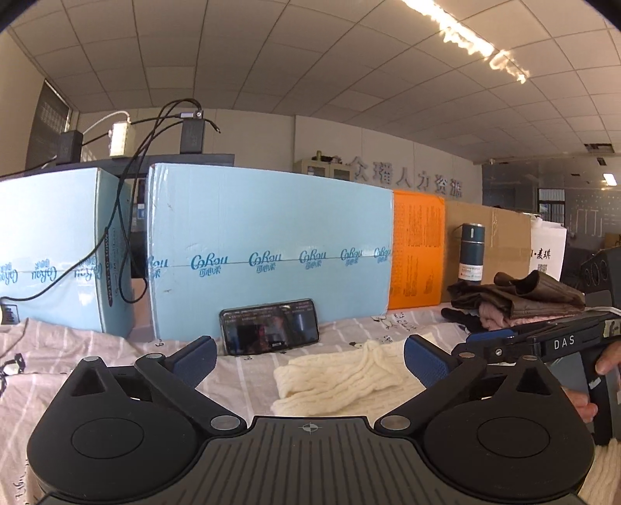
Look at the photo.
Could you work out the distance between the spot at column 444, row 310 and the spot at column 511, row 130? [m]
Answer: 4.518 meters
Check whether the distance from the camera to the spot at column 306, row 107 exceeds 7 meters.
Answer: no
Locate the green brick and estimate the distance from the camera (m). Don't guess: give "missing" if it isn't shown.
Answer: missing
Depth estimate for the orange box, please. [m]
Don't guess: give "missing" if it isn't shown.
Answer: 0.683 meters
